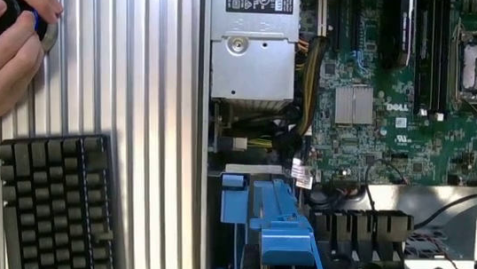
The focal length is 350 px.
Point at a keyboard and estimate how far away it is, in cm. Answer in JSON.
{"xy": [54, 233], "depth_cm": 40.7}
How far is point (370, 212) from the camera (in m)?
0.360
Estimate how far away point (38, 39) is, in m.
0.387
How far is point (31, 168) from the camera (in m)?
0.401
